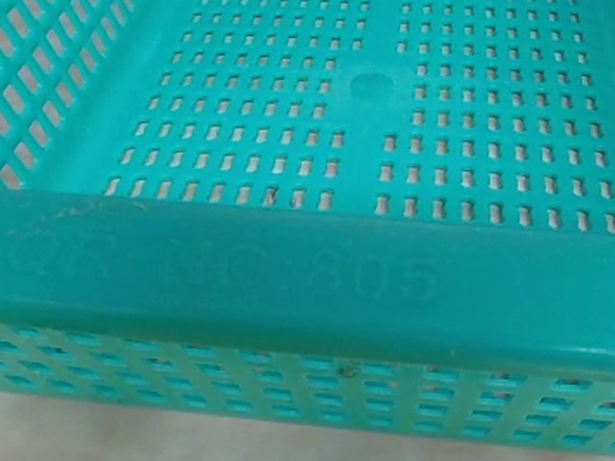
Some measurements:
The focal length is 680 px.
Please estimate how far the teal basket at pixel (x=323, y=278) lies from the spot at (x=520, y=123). about 19.5 cm
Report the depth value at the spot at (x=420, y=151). about 23.3 cm
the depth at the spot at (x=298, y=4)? about 30.3 cm
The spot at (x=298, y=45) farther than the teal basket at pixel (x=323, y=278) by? about 21.1 cm
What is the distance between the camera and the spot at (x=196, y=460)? about 16.6 cm
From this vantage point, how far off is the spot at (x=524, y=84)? about 25.6 cm
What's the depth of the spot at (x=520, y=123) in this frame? about 24.4 cm
